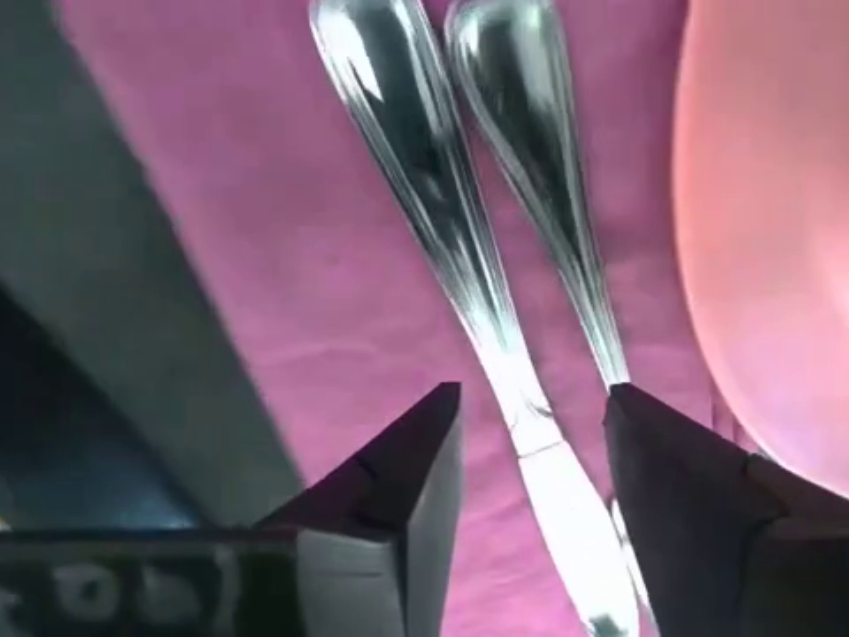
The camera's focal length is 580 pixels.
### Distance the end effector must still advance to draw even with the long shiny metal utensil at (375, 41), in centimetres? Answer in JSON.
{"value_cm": 1.4}

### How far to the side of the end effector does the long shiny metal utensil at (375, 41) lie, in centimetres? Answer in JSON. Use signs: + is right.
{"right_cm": -3.1}

